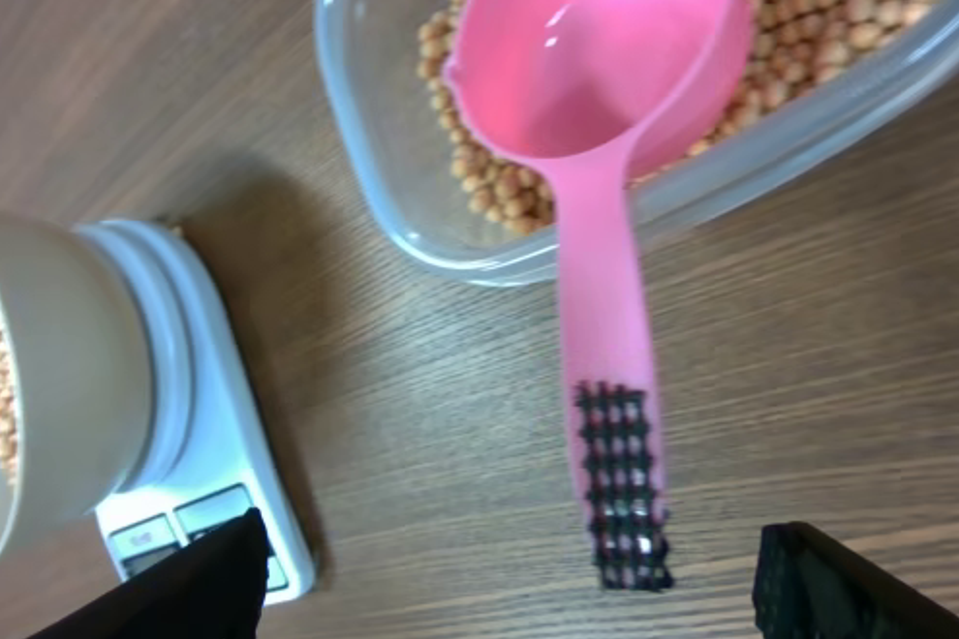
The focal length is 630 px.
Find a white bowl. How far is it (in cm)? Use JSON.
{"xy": [6, 266], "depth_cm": 24.0}
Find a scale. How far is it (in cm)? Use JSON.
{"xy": [204, 477], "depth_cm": 31.0}
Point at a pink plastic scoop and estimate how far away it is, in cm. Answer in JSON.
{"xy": [595, 68], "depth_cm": 16.9}
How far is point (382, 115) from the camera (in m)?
0.182
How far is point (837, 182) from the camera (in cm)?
18.1
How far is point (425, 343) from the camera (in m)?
0.262
